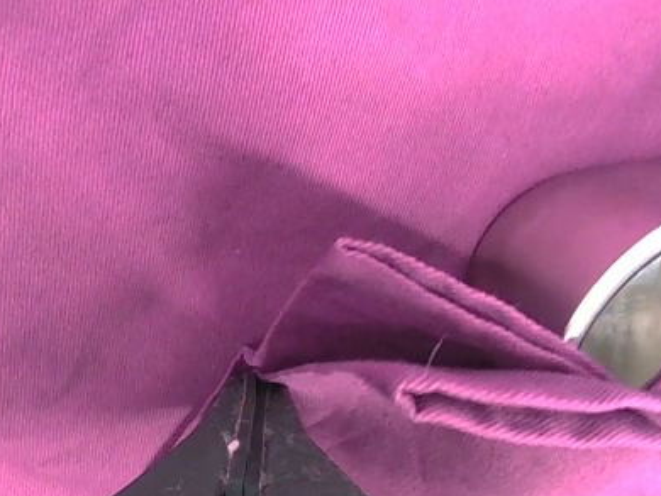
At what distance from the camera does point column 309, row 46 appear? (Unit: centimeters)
From the viewpoint of this photo, point column 309, row 46 is 12.3 cm away.

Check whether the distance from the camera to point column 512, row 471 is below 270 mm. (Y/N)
Y.

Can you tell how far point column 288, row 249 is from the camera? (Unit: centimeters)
Measured from the camera, point column 288, row 249 is 13.9 cm away.

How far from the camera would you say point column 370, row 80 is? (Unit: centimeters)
Seen from the camera, point column 370, row 80 lies at a depth of 12.9 cm.

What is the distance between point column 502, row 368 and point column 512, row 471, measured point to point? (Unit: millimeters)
A straight line from point column 502, row 368 to point column 512, row 471 would be 19 mm long.

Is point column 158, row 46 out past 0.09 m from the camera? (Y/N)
Y.

